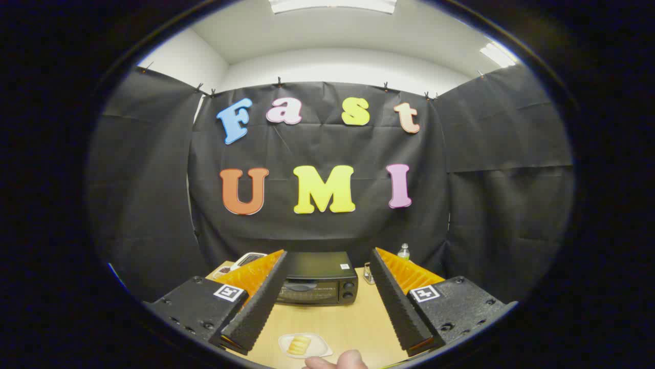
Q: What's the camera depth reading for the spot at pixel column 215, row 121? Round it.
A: 34 in
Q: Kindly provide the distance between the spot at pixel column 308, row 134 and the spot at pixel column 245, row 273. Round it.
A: 38 in
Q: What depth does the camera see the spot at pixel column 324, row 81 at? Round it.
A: 39 in
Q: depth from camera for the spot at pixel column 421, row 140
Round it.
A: 39 in
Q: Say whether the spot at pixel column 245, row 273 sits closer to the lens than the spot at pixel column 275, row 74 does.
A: yep
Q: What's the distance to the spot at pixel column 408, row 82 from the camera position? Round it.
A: 42 in
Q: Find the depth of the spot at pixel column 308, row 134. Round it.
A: 37 in
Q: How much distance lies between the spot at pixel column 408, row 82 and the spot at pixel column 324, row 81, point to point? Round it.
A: 31 in
